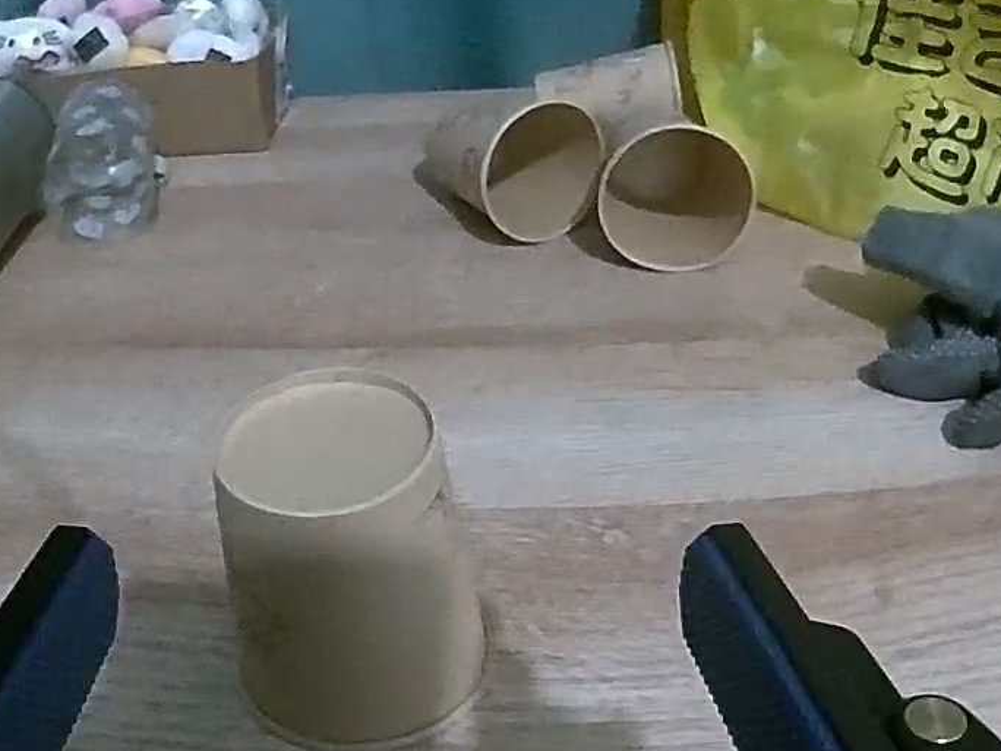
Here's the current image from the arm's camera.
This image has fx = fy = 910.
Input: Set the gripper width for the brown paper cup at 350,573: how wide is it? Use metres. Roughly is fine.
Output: 0.06 m
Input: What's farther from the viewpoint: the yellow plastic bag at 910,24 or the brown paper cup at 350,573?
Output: It's the yellow plastic bag.
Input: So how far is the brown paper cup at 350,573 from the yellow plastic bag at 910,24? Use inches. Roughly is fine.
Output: They're about 16 in apart.
